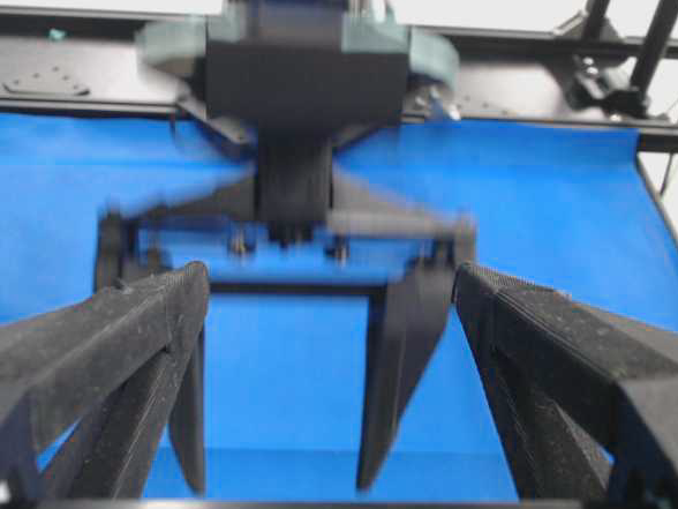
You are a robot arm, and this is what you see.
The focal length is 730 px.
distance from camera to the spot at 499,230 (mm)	548
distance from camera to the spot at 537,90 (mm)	689
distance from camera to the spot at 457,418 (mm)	429
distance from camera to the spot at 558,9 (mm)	805
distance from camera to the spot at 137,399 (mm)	135
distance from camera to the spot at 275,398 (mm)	428
